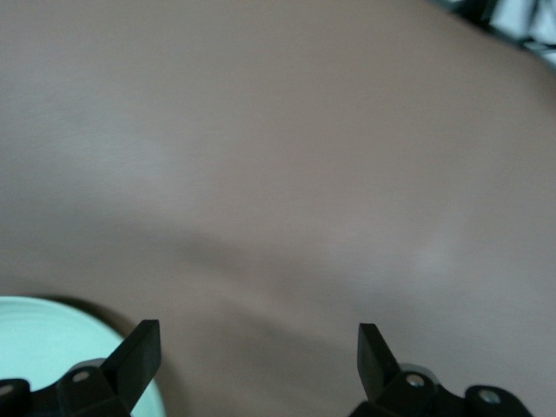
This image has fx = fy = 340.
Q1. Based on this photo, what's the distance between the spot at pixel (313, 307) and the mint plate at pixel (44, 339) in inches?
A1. 7.7

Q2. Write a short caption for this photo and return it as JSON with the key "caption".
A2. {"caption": "Black gripper fingers above a plain greyish-brown surface, with a pale mint round object in the corner"}

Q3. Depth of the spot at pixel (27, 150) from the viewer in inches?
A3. 9.5

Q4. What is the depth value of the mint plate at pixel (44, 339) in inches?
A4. 9.3

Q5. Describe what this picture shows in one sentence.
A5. Two black gripper fingers reach in from the bottom of the frame over a smooth greyish-brown surface, with part of a pale mint round object at the lower left and something dark at the top right corner.

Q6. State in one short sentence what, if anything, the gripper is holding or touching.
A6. The gripper is open with nothing between its fingers.

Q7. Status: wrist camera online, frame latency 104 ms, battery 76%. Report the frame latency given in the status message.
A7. 104 ms

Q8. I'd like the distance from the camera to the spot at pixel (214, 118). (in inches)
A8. 10.1

